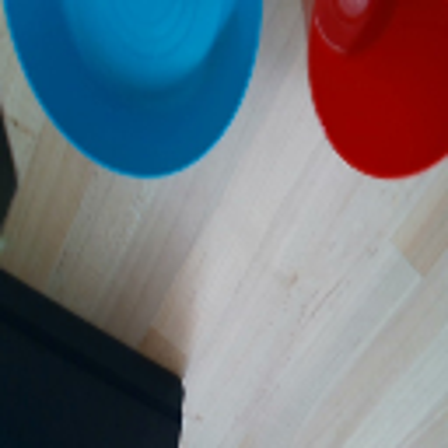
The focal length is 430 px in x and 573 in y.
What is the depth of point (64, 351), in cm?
27.5
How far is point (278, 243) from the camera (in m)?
0.279
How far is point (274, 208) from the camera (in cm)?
27.1
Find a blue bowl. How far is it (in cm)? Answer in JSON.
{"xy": [134, 120], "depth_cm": 23.1}
